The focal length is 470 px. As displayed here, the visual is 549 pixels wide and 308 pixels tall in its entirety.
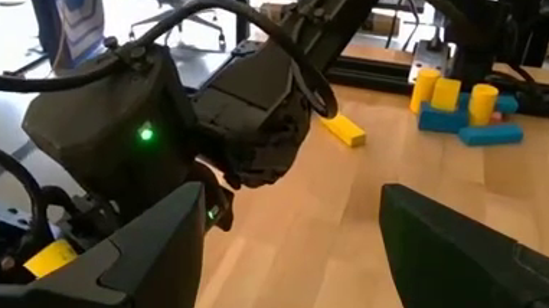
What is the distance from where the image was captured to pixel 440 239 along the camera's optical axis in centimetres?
8.2

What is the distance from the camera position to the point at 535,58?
3.009 feet

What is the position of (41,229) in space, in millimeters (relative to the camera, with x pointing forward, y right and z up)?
(210, -109, -35)

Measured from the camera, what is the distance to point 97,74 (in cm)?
21.9

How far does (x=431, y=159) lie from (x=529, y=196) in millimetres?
109

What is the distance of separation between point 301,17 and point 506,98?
445mm

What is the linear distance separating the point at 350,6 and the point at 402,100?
396 mm

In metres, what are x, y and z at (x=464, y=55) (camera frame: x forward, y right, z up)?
(0.673, 0.268, 0.141)

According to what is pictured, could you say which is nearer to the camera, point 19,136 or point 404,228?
point 404,228

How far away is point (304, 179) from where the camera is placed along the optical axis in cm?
54.4

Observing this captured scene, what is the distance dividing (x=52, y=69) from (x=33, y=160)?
909 millimetres

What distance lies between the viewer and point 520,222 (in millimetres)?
493

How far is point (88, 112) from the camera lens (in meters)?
0.210

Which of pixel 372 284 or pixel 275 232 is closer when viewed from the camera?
pixel 372 284

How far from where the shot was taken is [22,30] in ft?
9.947

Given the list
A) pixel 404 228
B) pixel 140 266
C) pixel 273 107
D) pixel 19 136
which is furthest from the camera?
pixel 19 136

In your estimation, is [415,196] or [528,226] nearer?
[415,196]

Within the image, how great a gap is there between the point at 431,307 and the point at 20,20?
377.8cm

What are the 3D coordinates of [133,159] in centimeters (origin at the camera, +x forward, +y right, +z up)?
(21.9, -6.8, -0.2)

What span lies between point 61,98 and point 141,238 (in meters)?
0.169

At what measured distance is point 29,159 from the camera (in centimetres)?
195.9

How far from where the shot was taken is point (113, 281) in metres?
0.061

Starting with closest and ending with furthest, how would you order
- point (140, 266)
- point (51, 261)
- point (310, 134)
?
point (140, 266), point (51, 261), point (310, 134)
